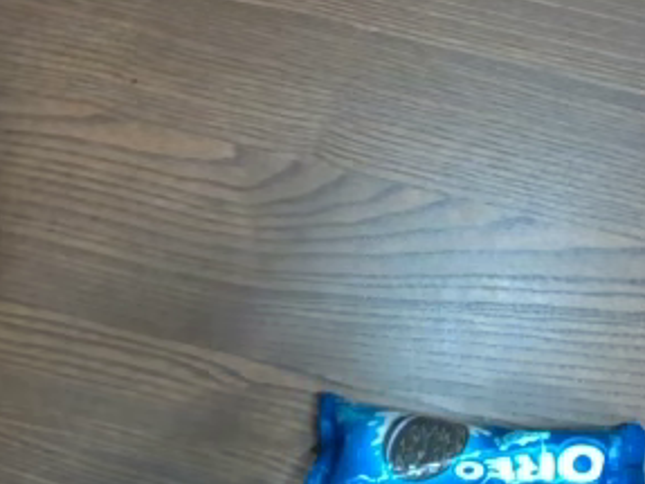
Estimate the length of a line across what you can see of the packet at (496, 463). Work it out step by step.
True size ≈ 18.4 cm
Endpoints: (317, 446), (644, 478)
Size in pixels = √((644 − 317)² + (478 − 446)²) = 329 px
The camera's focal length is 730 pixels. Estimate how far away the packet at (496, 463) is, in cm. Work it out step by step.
Distance from the camera = focal length × true size / size in pixels = 730 × 18.4 / 329 = 40.8 cm
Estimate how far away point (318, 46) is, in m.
0.448
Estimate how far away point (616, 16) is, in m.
0.459
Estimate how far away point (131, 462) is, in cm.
42.5
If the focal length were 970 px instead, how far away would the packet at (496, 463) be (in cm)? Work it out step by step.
Distance from the camera = focal length × true size / size in pixels = 970 × 18.4 / 329 = 54.2 cm
